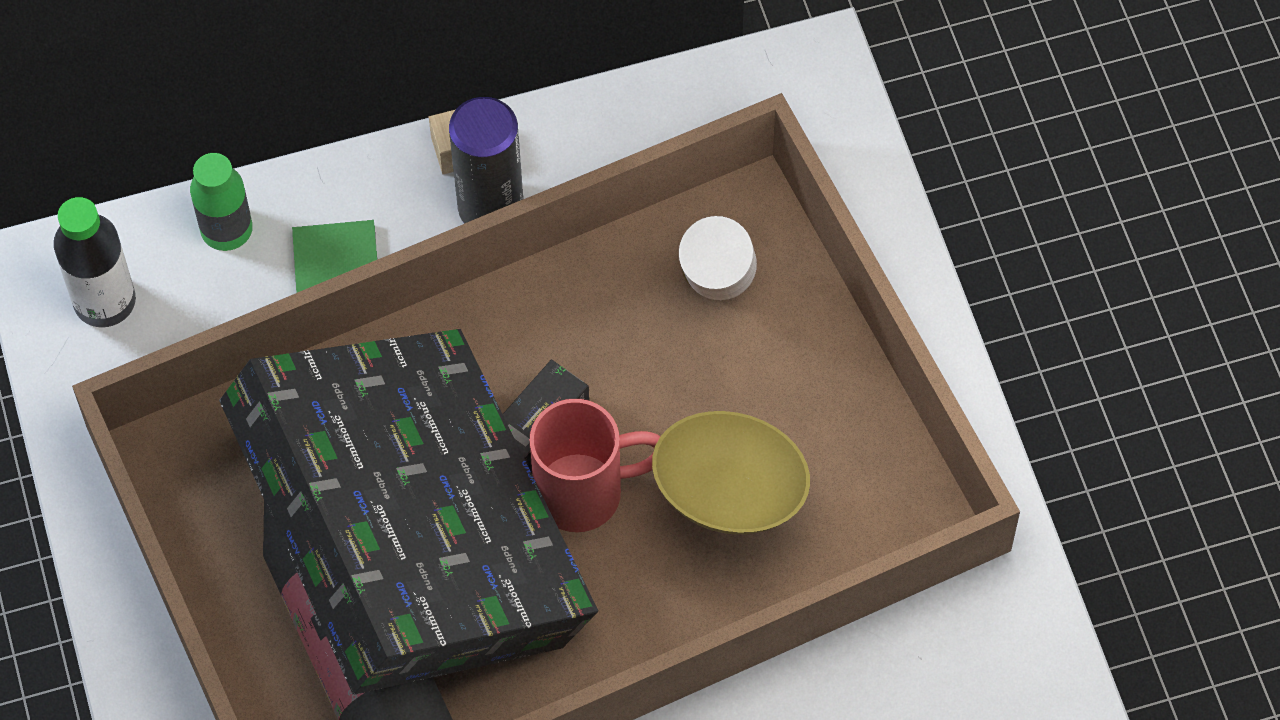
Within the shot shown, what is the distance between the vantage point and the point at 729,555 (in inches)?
103.07

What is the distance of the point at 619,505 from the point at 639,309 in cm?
17.0

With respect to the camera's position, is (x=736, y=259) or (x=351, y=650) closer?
(x=351, y=650)

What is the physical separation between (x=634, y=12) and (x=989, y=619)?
3.120 feet

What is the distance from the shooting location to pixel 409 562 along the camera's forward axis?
2.48m

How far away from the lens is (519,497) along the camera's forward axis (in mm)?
2569

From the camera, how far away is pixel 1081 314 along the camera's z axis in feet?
11.19

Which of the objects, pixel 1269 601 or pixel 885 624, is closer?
pixel 885 624

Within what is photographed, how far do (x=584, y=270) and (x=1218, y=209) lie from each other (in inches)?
38.14

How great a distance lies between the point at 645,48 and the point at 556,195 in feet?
2.47

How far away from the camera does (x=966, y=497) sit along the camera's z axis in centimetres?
263.5

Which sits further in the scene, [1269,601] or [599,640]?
[1269,601]

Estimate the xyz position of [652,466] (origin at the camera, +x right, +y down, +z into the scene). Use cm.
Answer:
(0.9, 7.9, 255.9)

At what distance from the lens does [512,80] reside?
11.092 ft

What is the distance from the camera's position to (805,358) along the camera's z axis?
105.98 inches

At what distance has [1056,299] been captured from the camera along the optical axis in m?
3.42

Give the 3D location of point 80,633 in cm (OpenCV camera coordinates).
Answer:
(-42.3, 20.7, 259.6)

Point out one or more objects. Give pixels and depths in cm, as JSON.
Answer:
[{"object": "mug", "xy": [582, 462], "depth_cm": 264.9}, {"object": "bottle", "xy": [220, 203], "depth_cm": 267.8}]
